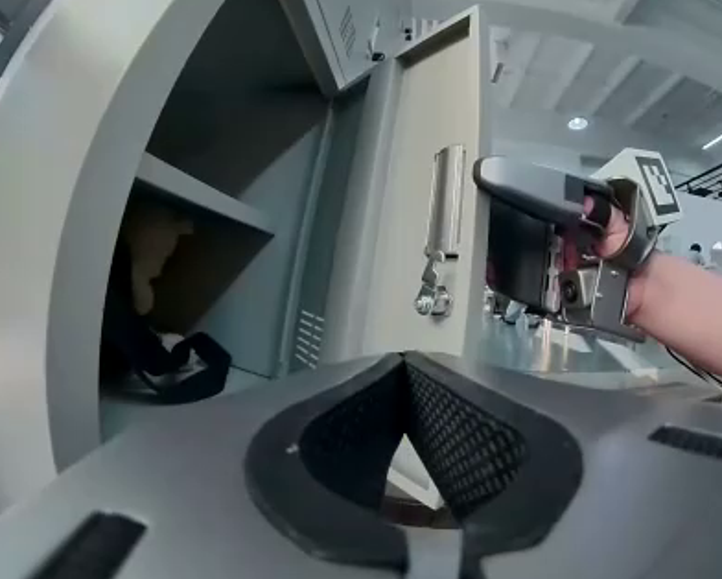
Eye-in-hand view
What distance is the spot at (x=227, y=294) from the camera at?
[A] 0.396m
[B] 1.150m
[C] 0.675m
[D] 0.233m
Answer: [A] 0.396m
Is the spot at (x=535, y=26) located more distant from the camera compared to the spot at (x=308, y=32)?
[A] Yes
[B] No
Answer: [A] Yes
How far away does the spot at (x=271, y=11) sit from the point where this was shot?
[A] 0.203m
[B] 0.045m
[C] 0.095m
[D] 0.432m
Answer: [A] 0.203m
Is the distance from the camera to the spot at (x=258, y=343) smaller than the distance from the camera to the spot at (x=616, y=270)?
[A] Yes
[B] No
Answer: [B] No
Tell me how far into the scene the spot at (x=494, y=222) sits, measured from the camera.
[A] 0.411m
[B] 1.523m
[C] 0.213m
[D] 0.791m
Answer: [C] 0.213m
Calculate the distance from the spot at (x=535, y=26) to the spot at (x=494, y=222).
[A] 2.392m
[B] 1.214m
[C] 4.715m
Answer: [A] 2.392m
